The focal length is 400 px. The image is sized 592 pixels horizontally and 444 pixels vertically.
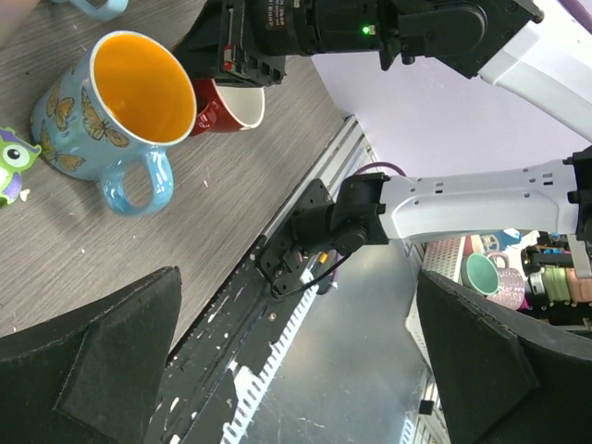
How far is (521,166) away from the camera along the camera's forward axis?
690mm

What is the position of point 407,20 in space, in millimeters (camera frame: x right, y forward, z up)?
(74, 263, 134)

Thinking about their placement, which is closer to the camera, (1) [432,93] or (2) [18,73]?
(2) [18,73]

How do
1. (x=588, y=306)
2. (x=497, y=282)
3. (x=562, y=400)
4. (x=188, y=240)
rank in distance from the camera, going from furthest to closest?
(x=588, y=306) > (x=497, y=282) > (x=188, y=240) > (x=562, y=400)

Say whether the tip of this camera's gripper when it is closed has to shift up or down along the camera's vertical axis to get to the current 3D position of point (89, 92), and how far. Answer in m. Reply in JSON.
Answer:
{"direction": "up", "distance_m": 0.105}

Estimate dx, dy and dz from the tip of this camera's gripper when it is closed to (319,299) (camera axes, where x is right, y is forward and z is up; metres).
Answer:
(0.035, 0.443, -0.096)

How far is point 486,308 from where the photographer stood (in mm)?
97

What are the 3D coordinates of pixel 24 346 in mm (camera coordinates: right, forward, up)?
(-49, 73, -23)

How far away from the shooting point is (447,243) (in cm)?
87.3

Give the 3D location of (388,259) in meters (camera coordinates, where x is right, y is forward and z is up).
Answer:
(0.182, 0.786, -0.074)

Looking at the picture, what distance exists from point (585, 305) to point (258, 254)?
4.73 m

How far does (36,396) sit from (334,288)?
1.881 ft

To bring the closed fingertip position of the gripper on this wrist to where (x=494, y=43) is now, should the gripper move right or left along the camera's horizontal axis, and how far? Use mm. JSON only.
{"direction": "right", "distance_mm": 135}

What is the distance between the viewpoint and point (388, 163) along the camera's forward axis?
2.583 feet

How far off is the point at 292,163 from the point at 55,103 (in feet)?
1.16

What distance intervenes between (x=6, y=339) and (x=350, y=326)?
60.0 centimetres

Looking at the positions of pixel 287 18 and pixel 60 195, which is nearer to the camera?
pixel 287 18

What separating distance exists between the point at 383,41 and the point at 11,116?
0.30 meters

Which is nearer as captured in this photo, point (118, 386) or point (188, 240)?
point (118, 386)

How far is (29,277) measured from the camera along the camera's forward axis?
0.31 m

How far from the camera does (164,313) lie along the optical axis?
0.13 metres

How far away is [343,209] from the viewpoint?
1.592ft

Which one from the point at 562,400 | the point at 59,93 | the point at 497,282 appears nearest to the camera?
the point at 562,400

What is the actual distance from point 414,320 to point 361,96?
44.5 centimetres

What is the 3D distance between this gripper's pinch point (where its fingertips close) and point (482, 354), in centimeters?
7.3

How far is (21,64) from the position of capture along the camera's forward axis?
337mm

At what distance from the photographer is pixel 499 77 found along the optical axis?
28.9 centimetres
